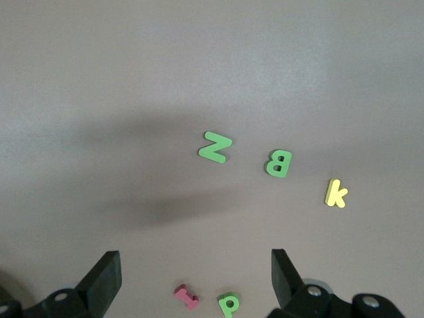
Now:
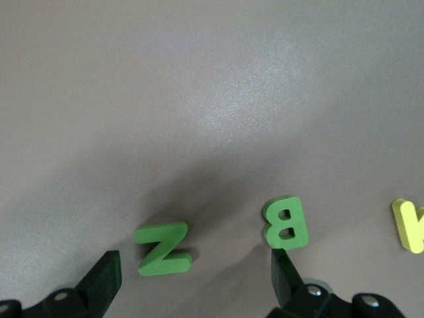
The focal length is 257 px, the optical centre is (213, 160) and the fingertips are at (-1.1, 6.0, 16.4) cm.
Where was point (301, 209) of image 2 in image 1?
[290, 159]
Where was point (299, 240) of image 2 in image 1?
[281, 173]
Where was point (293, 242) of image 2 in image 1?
[278, 173]
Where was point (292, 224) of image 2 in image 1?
[282, 164]
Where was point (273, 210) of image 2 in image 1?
[276, 153]
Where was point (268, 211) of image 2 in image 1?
[274, 153]
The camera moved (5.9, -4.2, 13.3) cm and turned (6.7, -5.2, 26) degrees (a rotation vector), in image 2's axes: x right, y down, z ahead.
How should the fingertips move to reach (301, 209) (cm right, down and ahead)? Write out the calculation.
Same point in image 1: (290, 159)
Lens distortion: small
With the camera's turn undone = (290, 159) rotated by (-6.7, 5.2, -26) degrees = (313, 148)
Shift in y = 148 - 209 = -61 px
Pixels from centre = 148 - 160 = -12 px
Depth = (focal length * move down - pixels from centre * move ahead) / shift = (257 * (-4.2) - (-12) * 13.3) / (-61) = (-1079.4 - (-159.6)) / (-61) = -919.8 / (-61) = 15.1 cm
Right of the camera = (x - centre x) * depth / focal length = (301 - 213) * 15.1 / 257 = 5.2 cm
Down from the camera = (y - centre y) * depth / focal length = (209 - 160) * 15.1 / 257 = 2.9 cm
Offset = (right, down, depth) - fingertips = (5.2, 2.9, 15.1) - (-1.1, 6.0, 16.4) = (6.3, -3.1, -1.3) cm
If I closed now, would that point be between the fingertips? no
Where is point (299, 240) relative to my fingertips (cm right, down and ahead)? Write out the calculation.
Same point in image 1: (281, 173)
Lens distortion: small
With the camera's turn undone = (281, 173) rotated by (-6.7, 5.2, -26) degrees = (312, 165)
Shift in y = 165 - 240 = -75 px
Pixels from centre = 165 - 160 = 5 px
Depth = (focal length * move down - pixels from centre * move ahead) / shift = (257 * (-4.2) - 5 * 13.3) / (-75) = (-1079.4 - 66.5) / (-75) = -1145.9 / (-75) = 15.3 cm
Right of the camera = (x - centre x) * depth / focal length = (299 - 213) * 15.3 / 257 = 5.1 cm
Down from the camera = (y - centre y) * depth / focal length = (240 - 160) * 15.3 / 257 = 4.8 cm
Offset = (right, down, depth) - fingertips = (5.1, 4.8, 15.3) - (-1.1, 6.0, 16.4) = (6.2, -1.2, -1.1) cm
If I closed now, would that point be between the fingertips? no
